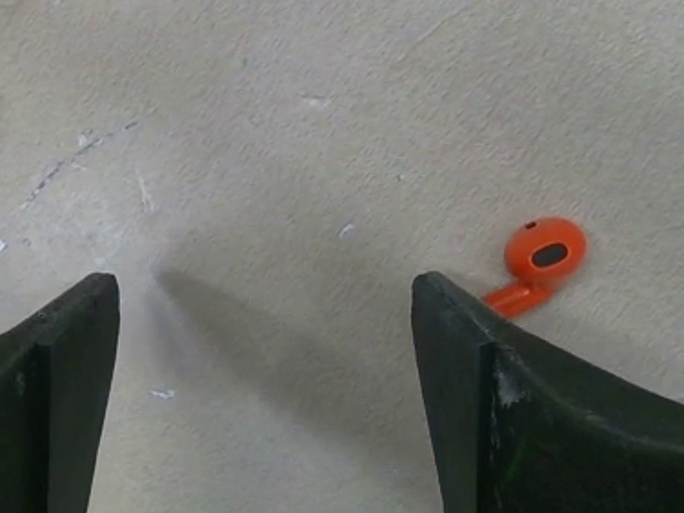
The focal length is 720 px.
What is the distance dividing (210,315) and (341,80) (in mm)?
60

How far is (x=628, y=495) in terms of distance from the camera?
2.52 inches

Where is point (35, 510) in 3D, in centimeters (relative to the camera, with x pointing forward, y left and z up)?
(9.5, 4.2, -3.4)

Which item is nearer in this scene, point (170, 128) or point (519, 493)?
point (519, 493)

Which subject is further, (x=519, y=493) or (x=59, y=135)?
(x=59, y=135)

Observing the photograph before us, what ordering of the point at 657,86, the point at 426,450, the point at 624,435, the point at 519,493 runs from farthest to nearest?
the point at 426,450
the point at 657,86
the point at 519,493
the point at 624,435

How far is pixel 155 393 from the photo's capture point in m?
0.169

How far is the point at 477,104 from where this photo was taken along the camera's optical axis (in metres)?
0.147

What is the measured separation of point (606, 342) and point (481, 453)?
0.060 metres

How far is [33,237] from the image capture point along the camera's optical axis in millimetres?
165

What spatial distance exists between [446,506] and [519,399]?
0.153 feet

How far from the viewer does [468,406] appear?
112mm

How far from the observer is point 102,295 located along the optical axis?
0.424 feet

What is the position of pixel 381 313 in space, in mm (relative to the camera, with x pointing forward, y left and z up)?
(158, -8, -12)

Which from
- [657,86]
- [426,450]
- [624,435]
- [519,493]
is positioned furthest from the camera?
[426,450]

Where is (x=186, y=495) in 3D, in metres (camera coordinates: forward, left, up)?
(0.173, 0.038, -0.058)

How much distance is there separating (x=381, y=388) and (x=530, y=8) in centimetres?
8.6

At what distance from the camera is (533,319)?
0.155 m

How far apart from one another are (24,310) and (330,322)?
0.247ft

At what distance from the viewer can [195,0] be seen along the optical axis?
150 mm

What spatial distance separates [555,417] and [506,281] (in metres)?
0.075

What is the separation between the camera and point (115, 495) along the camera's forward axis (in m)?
0.175

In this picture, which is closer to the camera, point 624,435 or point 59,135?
point 624,435
